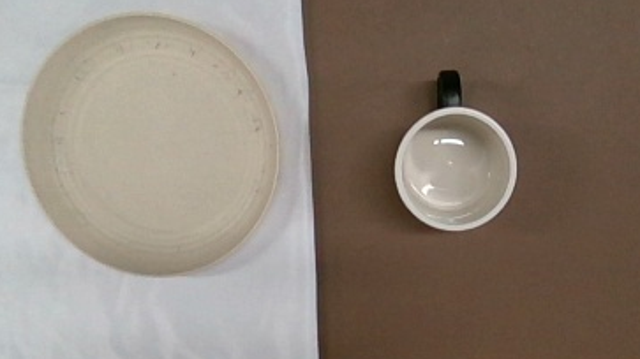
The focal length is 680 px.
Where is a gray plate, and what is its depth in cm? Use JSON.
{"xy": [150, 141], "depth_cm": 61.0}
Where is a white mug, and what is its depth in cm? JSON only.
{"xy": [453, 171], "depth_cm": 60.4}
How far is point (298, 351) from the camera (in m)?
0.649
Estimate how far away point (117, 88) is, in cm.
60.1
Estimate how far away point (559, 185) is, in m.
0.614
